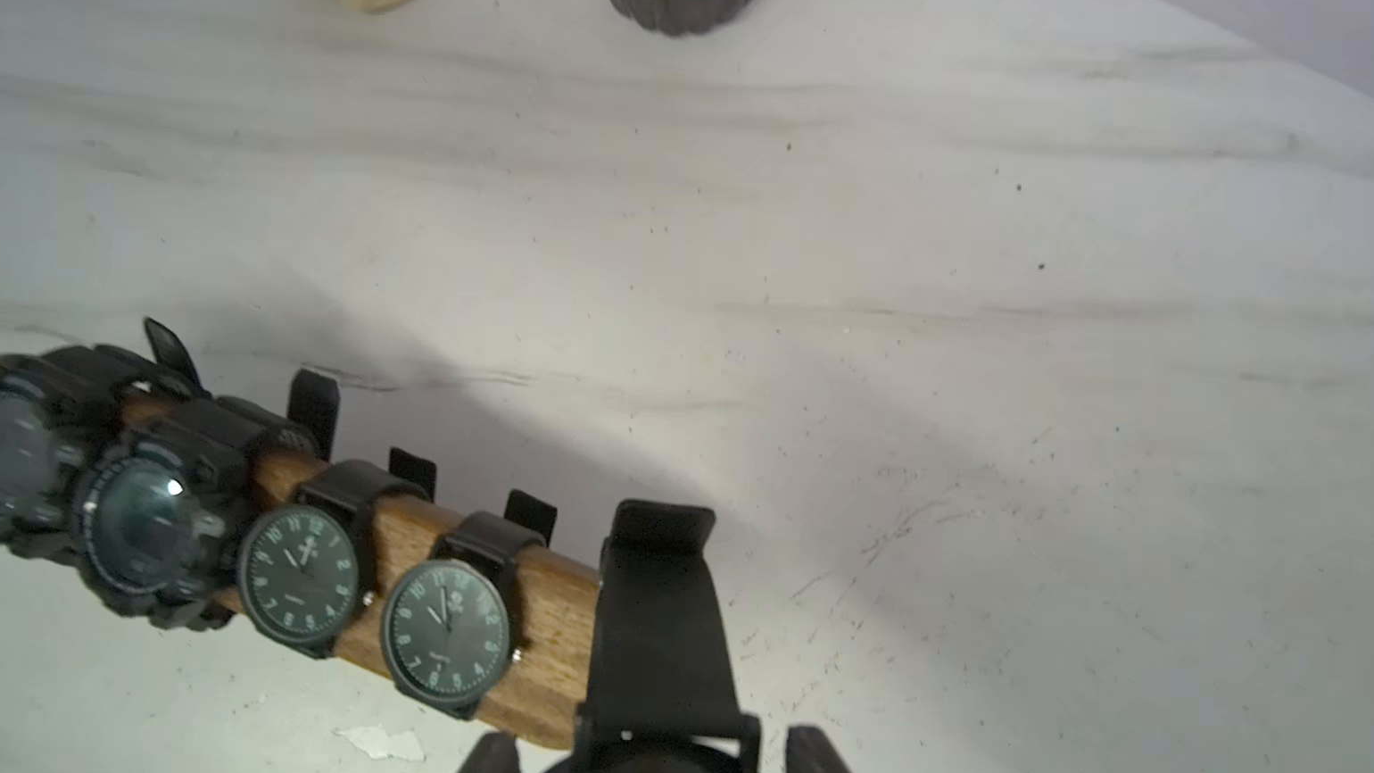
depth at the watch dial at 296,553	18 centimetres
width of the watch dial at 296,553	4 centimetres
estimated 3D distance, the watch dial at 296,553 to the black watch at 166,509	4 centimetres
